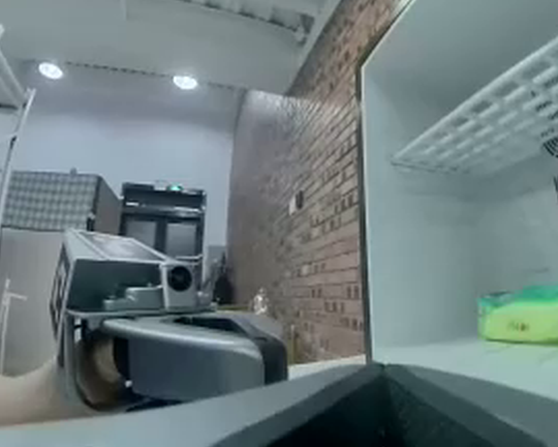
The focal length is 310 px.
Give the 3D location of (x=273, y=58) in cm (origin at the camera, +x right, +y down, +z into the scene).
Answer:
(-8.9, -118.7, 218.3)

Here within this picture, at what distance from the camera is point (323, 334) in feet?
4.619

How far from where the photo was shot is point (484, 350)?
26.0 centimetres

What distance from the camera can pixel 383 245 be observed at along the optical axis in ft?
1.199

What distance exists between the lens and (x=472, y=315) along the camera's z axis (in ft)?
1.165

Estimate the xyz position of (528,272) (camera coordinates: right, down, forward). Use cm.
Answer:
(31.5, 7.0, 31.8)

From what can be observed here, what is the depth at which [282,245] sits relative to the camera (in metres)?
2.139

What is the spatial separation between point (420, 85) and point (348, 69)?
3.492 ft

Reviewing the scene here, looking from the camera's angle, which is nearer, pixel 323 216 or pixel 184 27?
pixel 323 216

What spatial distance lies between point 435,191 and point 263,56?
216.5 centimetres

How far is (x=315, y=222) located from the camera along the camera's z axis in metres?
1.580

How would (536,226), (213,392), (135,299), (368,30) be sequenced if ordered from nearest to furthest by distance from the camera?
(213,392) → (135,299) → (536,226) → (368,30)

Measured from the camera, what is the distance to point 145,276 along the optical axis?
0.212 metres

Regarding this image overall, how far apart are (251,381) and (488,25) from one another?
0.418 meters

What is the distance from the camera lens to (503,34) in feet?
0.899

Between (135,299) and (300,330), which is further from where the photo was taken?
(300,330)

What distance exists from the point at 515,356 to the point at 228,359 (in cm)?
25.2

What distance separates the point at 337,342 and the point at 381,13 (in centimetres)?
137.9

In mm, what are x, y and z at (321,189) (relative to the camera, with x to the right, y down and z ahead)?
(201, -166, 1527)

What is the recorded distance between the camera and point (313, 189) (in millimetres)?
1634

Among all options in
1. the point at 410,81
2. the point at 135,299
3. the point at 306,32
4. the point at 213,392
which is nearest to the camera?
the point at 213,392

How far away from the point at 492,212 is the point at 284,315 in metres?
1.797

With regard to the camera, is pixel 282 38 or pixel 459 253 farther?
pixel 282 38
